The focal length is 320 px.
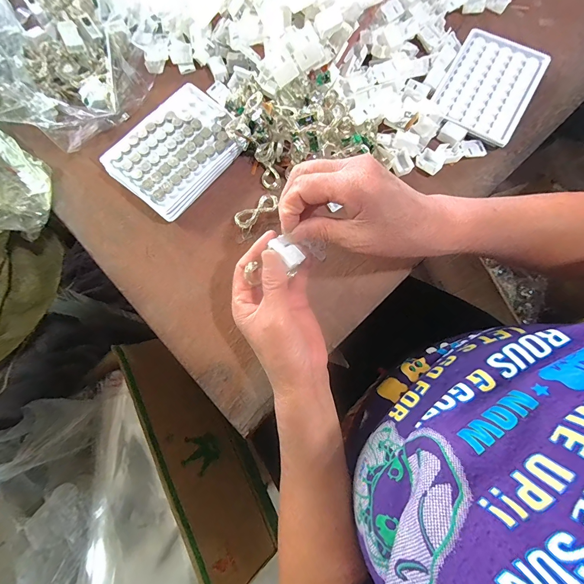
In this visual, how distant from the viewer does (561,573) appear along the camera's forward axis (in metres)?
0.142

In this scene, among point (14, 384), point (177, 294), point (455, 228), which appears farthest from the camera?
point (14, 384)

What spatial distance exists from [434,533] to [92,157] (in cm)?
46.0

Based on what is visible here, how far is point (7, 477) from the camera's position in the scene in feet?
1.340

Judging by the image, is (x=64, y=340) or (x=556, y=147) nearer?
(x=64, y=340)

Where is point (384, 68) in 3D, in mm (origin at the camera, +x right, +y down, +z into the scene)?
(103, -248, 360)

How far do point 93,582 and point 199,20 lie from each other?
2.655 feet

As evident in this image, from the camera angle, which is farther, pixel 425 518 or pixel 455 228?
pixel 455 228

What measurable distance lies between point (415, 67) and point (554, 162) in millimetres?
1036

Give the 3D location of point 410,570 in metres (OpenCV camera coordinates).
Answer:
(0.067, 0.158, 0.184)

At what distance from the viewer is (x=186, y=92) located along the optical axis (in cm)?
35.9

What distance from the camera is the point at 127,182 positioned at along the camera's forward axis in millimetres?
335

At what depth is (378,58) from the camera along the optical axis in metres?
0.380

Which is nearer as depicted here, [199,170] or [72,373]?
[199,170]

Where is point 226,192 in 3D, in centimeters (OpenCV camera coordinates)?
(-7.2, -11.0, 35.8)

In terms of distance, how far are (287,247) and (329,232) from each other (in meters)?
0.037

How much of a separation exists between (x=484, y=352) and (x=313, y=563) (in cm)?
21.0

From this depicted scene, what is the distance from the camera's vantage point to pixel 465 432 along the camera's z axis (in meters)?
0.205

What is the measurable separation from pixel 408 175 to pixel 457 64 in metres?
0.157

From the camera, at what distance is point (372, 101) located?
0.357 meters

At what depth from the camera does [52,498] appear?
500 mm

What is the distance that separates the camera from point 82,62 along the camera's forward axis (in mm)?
390

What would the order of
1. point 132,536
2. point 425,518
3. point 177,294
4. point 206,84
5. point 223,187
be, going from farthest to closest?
point 132,536 → point 206,84 → point 223,187 → point 177,294 → point 425,518
